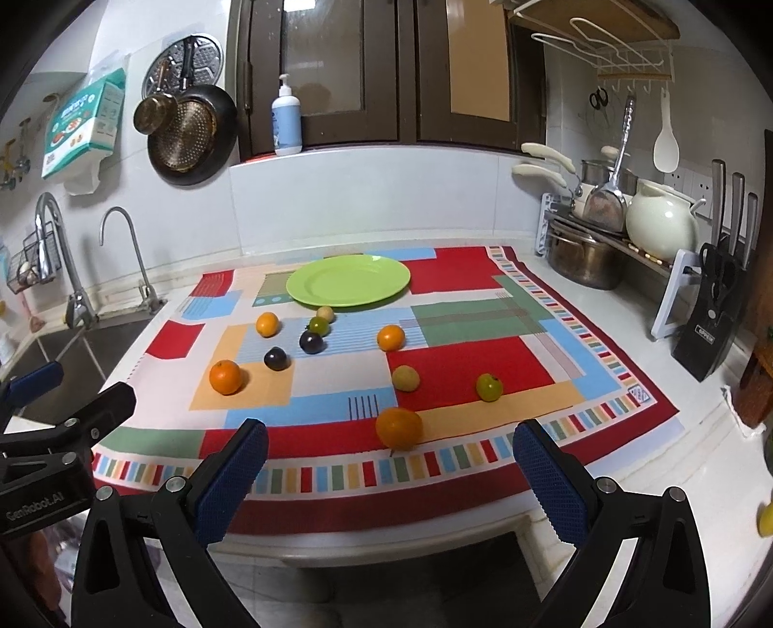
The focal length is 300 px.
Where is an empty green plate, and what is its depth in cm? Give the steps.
Position in the image: (348, 280)
Opposite edges: (286, 285), (410, 277)
Size in the image = √((410 - 286)² + (285 - 277)²) = 124 px
Physical size ≈ 22.0 cm
Distance = focal length · physical size / size in the image = 300 · 22.0 / 124 = 53.2 cm
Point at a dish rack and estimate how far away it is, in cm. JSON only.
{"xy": [625, 247], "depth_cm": 39.6}
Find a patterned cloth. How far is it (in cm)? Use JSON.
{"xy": [464, 358], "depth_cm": 35.6}
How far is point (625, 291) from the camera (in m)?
0.54
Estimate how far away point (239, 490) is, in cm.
7.6
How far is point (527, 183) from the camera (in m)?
0.60
